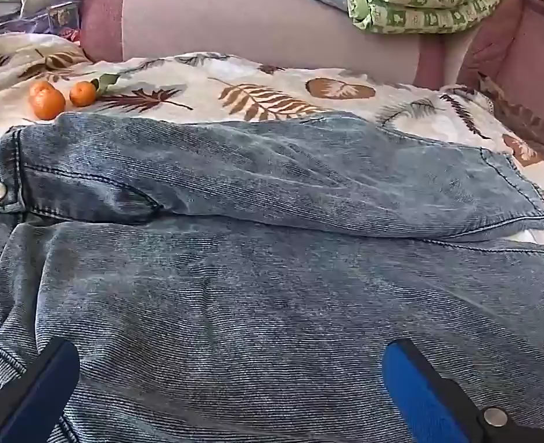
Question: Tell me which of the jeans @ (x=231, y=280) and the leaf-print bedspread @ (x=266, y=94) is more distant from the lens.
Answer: The leaf-print bedspread

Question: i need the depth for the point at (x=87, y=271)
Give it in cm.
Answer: About 16.8 centimetres

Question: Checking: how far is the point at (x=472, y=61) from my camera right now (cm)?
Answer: About 70.8 centimetres

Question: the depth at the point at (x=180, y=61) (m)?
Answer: About 0.552 metres

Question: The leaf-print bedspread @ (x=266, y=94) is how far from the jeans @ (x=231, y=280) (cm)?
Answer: About 32.0 centimetres

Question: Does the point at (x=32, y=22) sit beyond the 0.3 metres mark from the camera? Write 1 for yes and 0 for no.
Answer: 1

